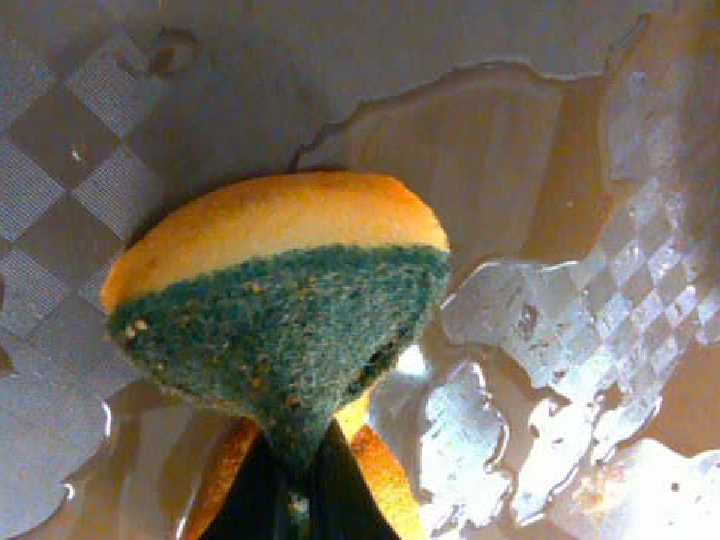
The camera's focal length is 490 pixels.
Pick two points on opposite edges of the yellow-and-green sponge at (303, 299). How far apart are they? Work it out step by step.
Real size ~ 4.8 cm
Endpoints: (172, 213), (395, 360)
Size in pixels = sqrt((395 - 172)**2 + (360 - 213)**2) = 267 px
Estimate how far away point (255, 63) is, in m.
0.09
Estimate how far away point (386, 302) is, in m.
0.08
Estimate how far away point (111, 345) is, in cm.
9.5
